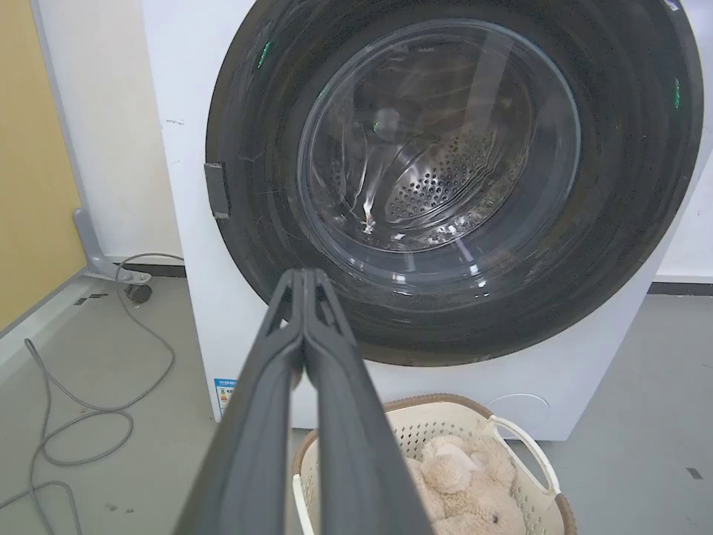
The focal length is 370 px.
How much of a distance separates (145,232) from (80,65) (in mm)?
462

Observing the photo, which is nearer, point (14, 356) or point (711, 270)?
point (14, 356)

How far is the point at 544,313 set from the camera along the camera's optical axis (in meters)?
0.469

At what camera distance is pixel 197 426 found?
2.152ft

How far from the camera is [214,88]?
0.342 m

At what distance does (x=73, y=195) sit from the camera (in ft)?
2.957

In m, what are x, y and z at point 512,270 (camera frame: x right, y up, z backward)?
(0.189, -0.003, -0.468)

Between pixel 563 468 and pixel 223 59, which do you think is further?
pixel 563 468

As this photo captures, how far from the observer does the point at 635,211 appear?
0.404 meters

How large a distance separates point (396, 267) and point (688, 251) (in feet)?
3.374

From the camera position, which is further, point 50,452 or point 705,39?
point 50,452

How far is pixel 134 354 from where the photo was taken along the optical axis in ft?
2.642

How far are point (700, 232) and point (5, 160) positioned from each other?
173.7cm

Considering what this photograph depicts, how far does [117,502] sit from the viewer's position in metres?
0.527

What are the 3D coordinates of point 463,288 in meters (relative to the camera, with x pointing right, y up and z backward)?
(0.135, -0.027, -0.487)

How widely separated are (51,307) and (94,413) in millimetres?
426

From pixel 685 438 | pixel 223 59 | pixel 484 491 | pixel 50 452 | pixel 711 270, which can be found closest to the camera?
pixel 223 59

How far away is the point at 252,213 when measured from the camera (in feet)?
1.327

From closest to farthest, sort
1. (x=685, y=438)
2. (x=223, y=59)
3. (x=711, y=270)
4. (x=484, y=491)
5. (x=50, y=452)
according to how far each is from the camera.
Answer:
(x=223, y=59), (x=484, y=491), (x=50, y=452), (x=685, y=438), (x=711, y=270)

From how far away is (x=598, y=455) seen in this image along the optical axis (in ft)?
2.211

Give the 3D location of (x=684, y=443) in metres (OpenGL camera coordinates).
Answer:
(0.595, -0.320, -0.705)

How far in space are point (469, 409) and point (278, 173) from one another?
43.3 cm

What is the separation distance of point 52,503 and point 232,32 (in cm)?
72.7
